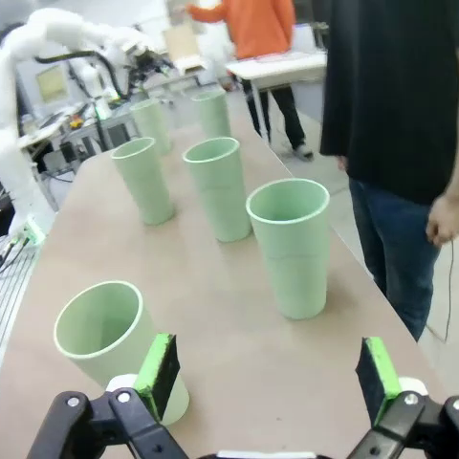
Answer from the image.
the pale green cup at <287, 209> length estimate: 6.9 in
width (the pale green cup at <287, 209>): 3.0 in
